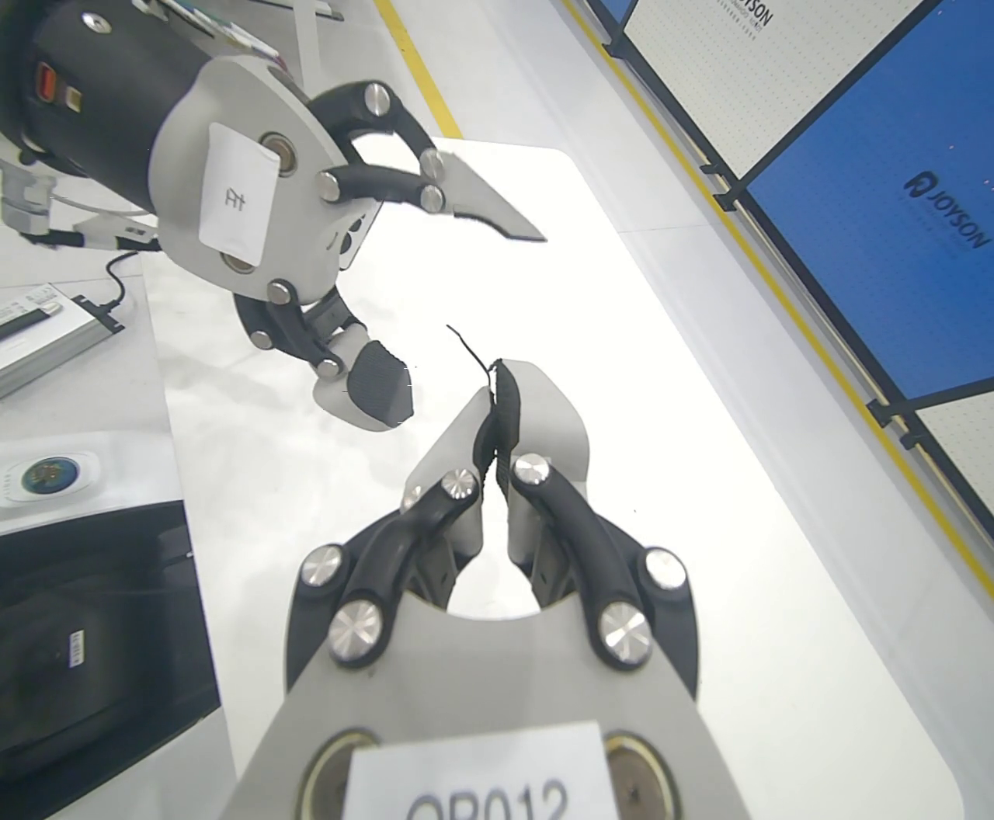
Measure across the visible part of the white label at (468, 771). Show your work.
Real size: about 3.2 cm
Opposite edges: (349, 771), (607, 771)
Apparent size = 607 - 349 = 258 px
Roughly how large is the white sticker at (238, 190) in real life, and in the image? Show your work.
Real size: about 3.8 cm
Opposite edges: (232, 255), (245, 136)
Apparent size = sqrt((245 - 232)^2 + (255 - 136)^2) = 120 px
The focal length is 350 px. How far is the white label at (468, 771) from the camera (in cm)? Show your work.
Distance from the camera = focal length * real size / apparent size = 350 * 3.2 / 258 = 4.3 cm
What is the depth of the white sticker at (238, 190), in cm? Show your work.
Distance from the camera = focal length * real size / apparent size = 350 * 3.8 / 120 = 11.1 cm
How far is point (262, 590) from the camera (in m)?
0.24
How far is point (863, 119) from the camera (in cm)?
150.7
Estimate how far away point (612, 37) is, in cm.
228.2
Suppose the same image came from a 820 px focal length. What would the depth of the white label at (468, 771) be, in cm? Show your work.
Distance from the camera = focal length * real size / apparent size = 820 * 3.2 / 258 = 10.2 cm
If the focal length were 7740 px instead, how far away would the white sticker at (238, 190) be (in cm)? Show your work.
Distance from the camera = focal length * real size / apparent size = 7740 * 3.8 / 120 = 245.1 cm
